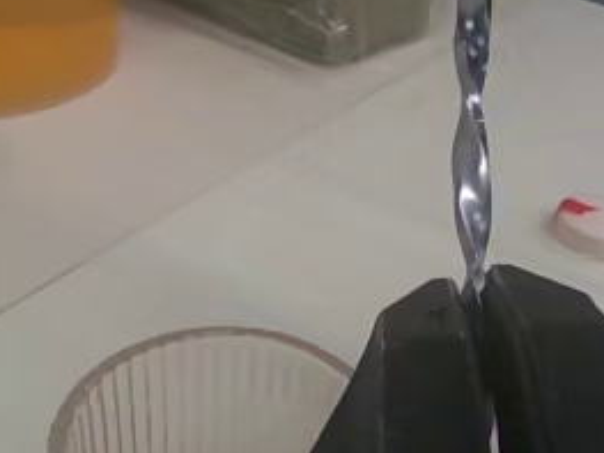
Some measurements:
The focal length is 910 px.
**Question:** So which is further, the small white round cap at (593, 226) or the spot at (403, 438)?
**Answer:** the small white round cap at (593, 226)

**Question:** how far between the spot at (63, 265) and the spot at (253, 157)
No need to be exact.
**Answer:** 5 inches

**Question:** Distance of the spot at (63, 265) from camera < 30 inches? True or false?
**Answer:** true

